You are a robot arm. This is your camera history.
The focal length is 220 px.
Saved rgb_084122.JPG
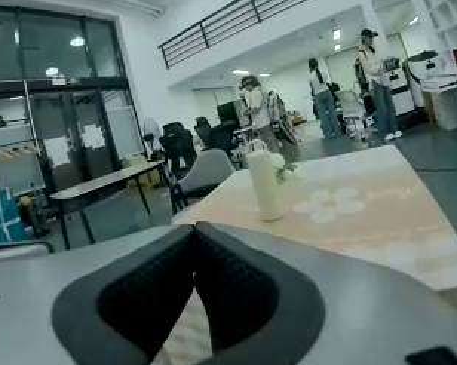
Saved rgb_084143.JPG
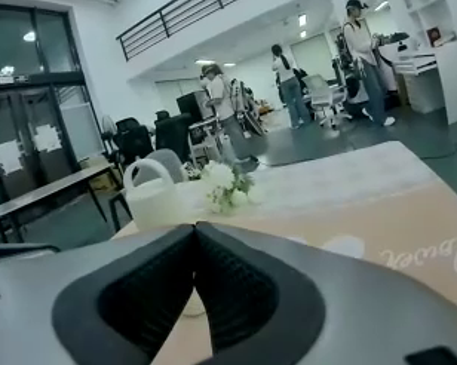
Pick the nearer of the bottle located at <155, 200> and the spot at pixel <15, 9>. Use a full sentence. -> Of the bottle located at <155, 200> and the spot at pixel <15, 9>, the shallower in depth is the bottle located at <155, 200>.
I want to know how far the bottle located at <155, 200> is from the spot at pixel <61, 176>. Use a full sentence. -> The estimated distance from the spot at pixel <61, 176> to the bottle located at <155, 200> is 5.02 m.
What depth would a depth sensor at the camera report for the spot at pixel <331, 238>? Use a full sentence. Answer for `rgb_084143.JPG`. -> The spot at pixel <331, 238> lies at roughly 0.35 m from the camera.
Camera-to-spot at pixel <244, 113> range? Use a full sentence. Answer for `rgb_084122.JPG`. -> Seen from the camera, the spot at pixel <244, 113> lies at a depth of 3.63 m.
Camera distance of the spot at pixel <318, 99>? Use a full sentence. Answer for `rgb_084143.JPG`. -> The distance between the camera and the spot at pixel <318, 99> comes out to 3.26 m.
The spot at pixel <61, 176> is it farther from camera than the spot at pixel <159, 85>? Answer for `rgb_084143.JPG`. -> nope
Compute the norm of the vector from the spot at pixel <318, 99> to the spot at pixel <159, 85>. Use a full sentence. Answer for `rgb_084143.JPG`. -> As the crow flies, the spot at pixel <318, 99> to the spot at pixel <159, 85> is 5.17 m.
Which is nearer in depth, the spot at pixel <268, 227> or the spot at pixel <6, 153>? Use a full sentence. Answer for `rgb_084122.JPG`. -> For the spot at pixel <268, 227> versus the spot at pixel <6, 153>, closer to the camera is the spot at pixel <268, 227>.
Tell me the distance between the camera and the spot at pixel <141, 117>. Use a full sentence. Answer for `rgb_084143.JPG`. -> Along the camera's viewing axis, the spot at pixel <141, 117> is 5.75 m out.
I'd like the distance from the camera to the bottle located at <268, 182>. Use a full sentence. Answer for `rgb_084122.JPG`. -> Along the camera's viewing axis, the bottle located at <268, 182> is 0.58 m out.
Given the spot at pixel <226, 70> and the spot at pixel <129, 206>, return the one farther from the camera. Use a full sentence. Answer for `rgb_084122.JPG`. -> Given the spot at pixel <226, 70> and the spot at pixel <129, 206>, the farther one from the lens is the spot at pixel <226, 70>.
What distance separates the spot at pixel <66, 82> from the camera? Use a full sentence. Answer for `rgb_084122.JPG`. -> The distance between the lens and the spot at pixel <66, 82> is 3.73 m.
